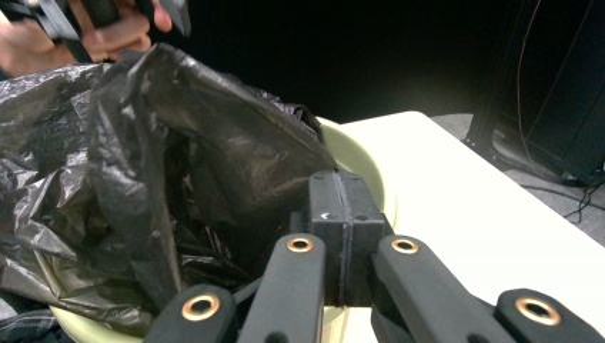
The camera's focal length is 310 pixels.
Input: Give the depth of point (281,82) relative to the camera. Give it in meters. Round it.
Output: 1.21 meters
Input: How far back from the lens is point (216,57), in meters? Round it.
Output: 1.09 meters
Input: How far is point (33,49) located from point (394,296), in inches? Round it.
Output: 11 inches
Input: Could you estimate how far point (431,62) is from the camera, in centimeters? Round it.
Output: 135 centimeters
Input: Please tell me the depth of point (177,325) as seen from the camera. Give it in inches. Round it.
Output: 2 inches
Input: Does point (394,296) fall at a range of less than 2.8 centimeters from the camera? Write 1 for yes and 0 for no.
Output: 0
